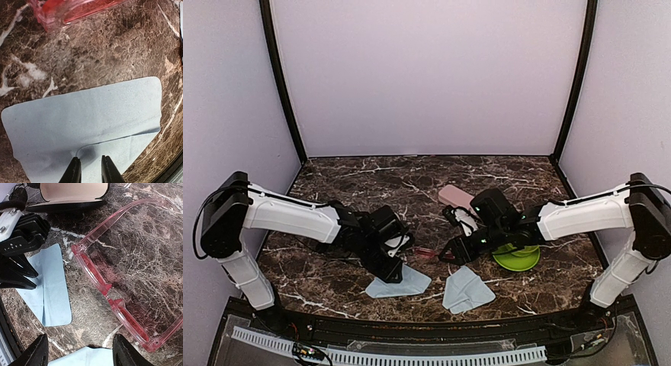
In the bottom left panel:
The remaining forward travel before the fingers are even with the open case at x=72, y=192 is 19.6 cm.
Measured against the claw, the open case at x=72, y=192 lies left.
